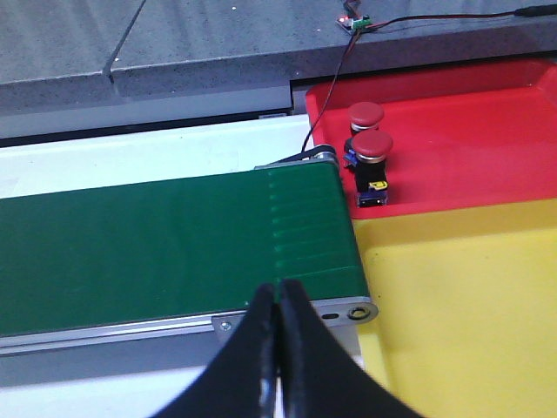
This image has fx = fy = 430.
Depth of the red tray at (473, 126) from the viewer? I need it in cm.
52.7 centimeters
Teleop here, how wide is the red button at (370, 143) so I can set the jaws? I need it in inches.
1.5 inches
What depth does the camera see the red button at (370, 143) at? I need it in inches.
15.7 inches
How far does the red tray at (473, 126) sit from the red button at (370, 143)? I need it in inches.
8.0 inches
